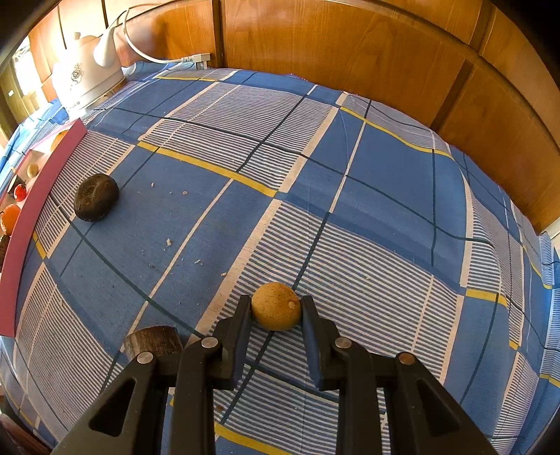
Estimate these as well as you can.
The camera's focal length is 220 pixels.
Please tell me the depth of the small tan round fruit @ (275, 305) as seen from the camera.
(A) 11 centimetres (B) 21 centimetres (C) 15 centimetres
(A)
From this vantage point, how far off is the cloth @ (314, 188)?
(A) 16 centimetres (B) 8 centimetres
(A)
